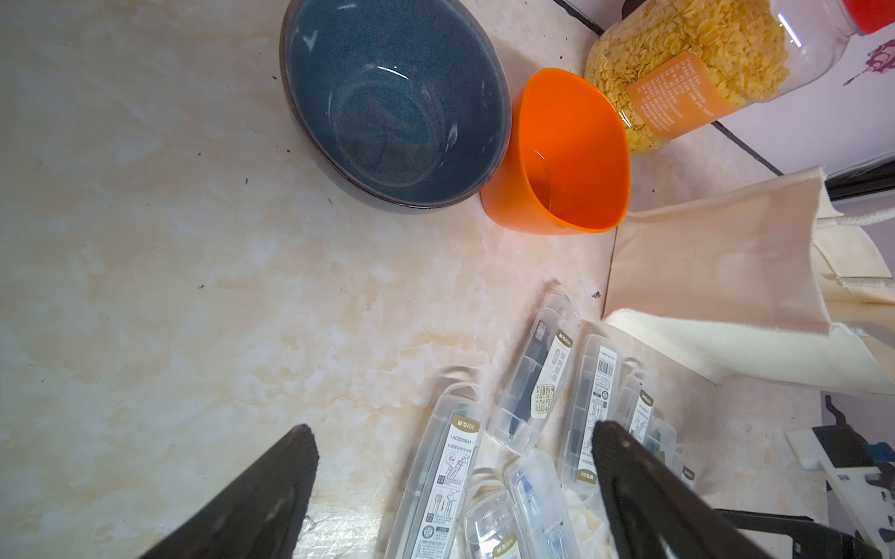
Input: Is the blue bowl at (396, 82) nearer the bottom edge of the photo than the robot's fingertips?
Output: No.
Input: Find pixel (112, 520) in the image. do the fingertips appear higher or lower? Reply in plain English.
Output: The fingertips are higher in the image.
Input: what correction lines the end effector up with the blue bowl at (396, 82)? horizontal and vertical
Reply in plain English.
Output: Correction is 4.1 cm to the left and 9.9 cm up.
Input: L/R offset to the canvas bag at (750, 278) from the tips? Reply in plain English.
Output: About 20.7 cm to the right, I think.
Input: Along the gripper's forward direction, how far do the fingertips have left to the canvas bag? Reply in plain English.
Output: The canvas bag is 12.7 cm ahead.
